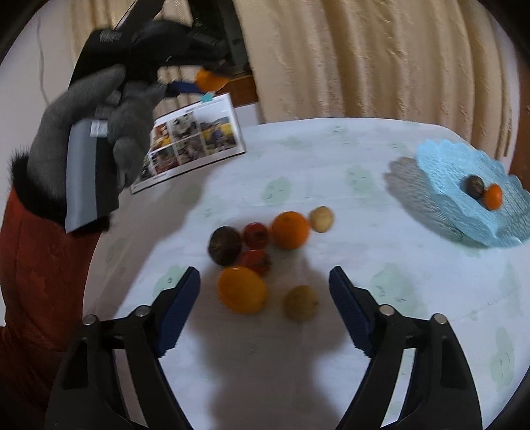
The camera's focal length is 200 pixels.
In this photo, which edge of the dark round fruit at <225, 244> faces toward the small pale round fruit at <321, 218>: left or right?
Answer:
right
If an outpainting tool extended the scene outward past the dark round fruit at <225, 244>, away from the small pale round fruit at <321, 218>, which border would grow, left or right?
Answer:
left
